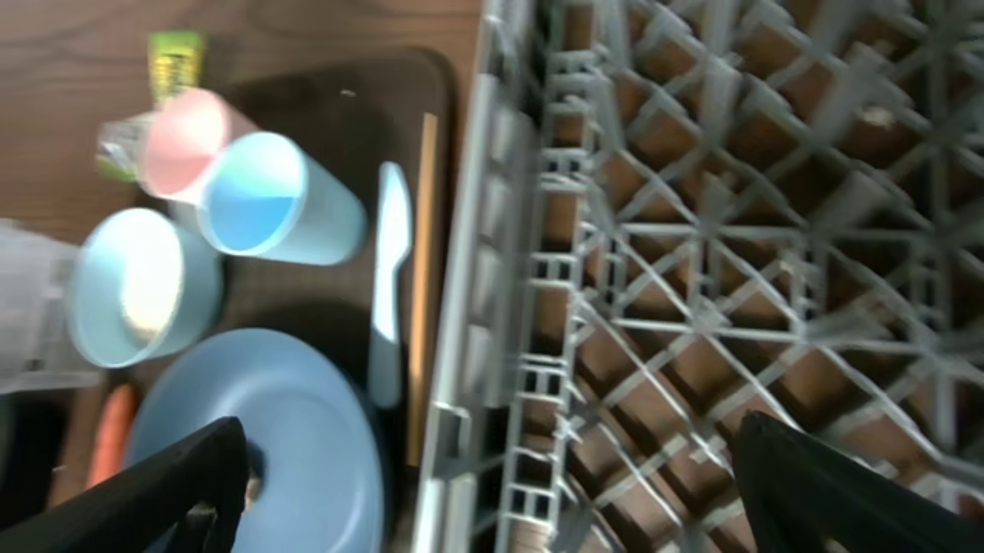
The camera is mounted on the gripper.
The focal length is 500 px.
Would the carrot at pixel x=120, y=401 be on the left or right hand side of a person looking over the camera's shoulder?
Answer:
left
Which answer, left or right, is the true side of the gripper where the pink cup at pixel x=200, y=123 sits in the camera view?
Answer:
left
